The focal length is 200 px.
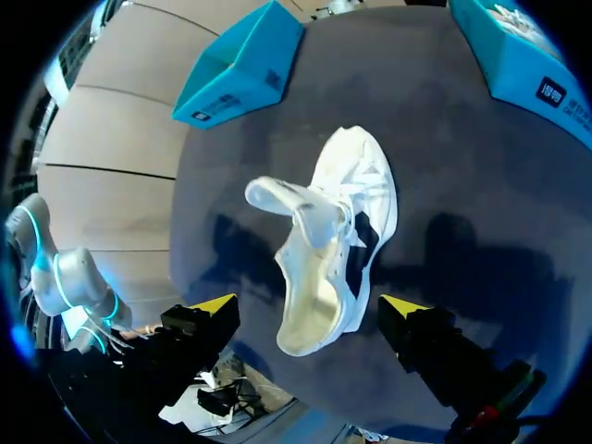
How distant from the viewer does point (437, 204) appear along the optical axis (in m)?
0.210

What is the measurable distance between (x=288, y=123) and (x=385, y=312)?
362 millimetres

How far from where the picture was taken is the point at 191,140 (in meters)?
0.611

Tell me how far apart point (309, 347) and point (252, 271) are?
23.8 cm

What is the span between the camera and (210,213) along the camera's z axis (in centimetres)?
48.7

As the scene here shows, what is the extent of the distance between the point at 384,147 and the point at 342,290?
0.664 ft

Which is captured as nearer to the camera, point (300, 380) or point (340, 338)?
point (340, 338)

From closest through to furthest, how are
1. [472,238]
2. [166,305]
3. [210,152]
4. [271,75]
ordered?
[472,238] → [271,75] → [210,152] → [166,305]

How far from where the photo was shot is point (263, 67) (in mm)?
286

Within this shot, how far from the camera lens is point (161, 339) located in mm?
53

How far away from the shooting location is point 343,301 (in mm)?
191

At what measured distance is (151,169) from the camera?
108.2 centimetres

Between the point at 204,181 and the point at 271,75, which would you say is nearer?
the point at 271,75

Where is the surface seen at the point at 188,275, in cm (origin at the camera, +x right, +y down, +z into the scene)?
(-42.9, 16.9, 58.1)

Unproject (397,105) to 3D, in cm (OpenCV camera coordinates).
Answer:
(13.4, -18.6, 23.3)

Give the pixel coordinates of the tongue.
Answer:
(288, 199)

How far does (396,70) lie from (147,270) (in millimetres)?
2090

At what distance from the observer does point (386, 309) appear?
4.03 inches
